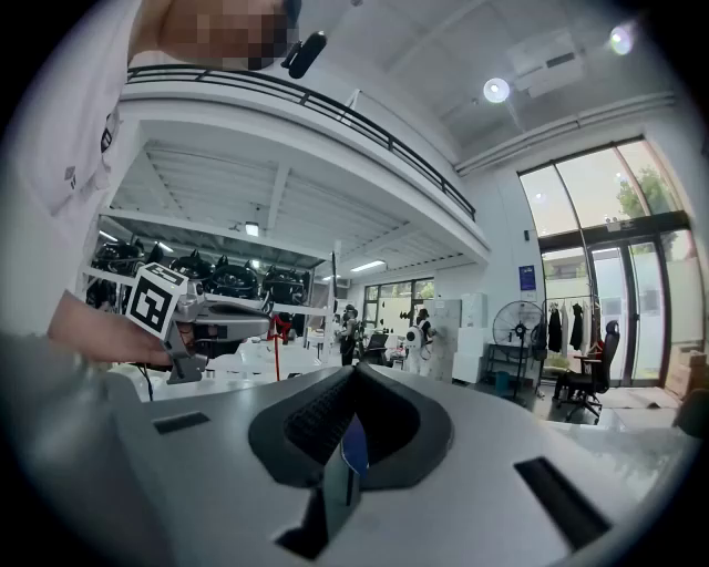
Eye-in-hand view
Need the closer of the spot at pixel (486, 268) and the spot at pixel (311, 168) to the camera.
the spot at pixel (311, 168)
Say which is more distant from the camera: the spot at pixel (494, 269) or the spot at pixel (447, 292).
the spot at pixel (447, 292)
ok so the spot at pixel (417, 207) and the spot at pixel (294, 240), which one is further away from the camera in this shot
the spot at pixel (294, 240)
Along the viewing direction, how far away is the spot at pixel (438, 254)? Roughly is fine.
~11 ft
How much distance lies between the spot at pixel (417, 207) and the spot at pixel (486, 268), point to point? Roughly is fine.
~8 ft
